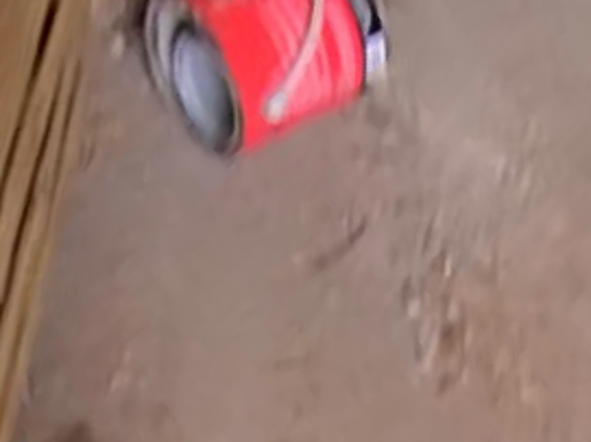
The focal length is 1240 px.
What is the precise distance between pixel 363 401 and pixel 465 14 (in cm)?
43.4

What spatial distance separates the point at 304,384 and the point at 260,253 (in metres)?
0.128

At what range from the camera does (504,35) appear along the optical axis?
3.858 ft

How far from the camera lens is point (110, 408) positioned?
3.054 feet

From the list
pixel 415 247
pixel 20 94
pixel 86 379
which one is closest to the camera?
pixel 20 94

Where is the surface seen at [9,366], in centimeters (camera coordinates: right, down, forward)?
(-18.2, 9.3, 79.2)

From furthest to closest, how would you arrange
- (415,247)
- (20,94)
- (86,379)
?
(415,247) > (86,379) > (20,94)

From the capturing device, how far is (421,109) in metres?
1.122

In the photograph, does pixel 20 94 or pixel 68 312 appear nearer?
pixel 20 94

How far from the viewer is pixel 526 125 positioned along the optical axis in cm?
109.9

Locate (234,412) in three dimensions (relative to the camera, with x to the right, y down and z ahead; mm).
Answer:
(-46, 144, 934)

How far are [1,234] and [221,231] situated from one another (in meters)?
0.288

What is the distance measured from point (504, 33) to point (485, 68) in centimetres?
5.6

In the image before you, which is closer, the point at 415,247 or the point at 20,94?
the point at 20,94

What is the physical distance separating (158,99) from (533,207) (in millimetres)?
359

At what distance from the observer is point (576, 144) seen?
1.087m

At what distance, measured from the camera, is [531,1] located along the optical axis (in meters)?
1.210

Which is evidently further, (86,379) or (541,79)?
(541,79)

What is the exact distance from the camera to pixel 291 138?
3.615 feet

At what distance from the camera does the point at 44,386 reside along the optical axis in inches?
37.06

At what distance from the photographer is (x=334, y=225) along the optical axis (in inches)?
41.36

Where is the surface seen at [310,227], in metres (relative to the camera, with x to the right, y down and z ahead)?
(0.013, 0.005, 1.044)

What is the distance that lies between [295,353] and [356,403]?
6.2 cm
